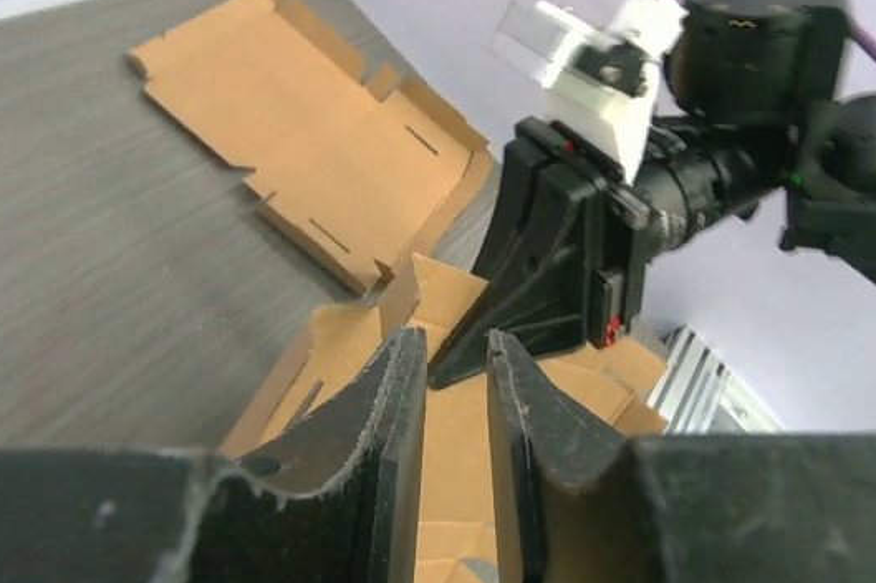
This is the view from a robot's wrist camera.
Next: overall length of the box located at (x=365, y=169). Round it. -> 34 cm
distance camera the box located at (x=365, y=169)
Round it. -> 70 cm
